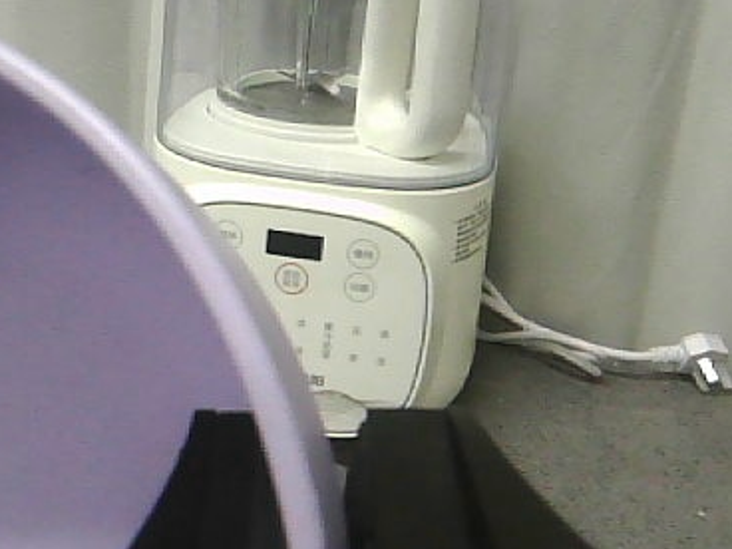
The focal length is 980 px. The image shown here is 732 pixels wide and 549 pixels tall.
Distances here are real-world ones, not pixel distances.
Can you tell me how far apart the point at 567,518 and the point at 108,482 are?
42.8cm

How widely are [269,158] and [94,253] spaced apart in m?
0.38

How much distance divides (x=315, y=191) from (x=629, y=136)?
0.27 m

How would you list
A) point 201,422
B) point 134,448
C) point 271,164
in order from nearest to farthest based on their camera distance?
point 201,422, point 134,448, point 271,164

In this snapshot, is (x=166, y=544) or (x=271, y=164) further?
(x=271, y=164)

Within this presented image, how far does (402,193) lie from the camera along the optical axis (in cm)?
51.0

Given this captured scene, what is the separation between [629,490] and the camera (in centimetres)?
57.6

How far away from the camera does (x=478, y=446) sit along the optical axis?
0.350 feet

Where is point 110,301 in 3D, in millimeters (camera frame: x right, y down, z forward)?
(-37, 4, 145)

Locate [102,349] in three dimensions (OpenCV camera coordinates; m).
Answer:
(-0.040, 0.011, 0.149)

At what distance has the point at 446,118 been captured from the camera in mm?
517

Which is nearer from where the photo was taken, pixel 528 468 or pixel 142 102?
pixel 528 468

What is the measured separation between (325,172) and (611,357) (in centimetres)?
28.0

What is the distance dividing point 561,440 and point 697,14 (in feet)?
0.96

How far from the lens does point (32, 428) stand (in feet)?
0.51

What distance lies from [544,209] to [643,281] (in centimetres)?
8.8

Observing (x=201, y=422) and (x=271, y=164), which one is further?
(x=271, y=164)

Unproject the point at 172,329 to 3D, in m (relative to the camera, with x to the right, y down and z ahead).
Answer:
(-0.028, 0.008, 0.141)

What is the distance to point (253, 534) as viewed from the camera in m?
0.09

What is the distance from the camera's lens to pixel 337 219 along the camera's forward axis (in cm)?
50.6

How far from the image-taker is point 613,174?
681mm

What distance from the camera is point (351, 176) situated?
0.51 metres

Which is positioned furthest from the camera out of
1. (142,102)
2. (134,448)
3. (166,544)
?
(142,102)
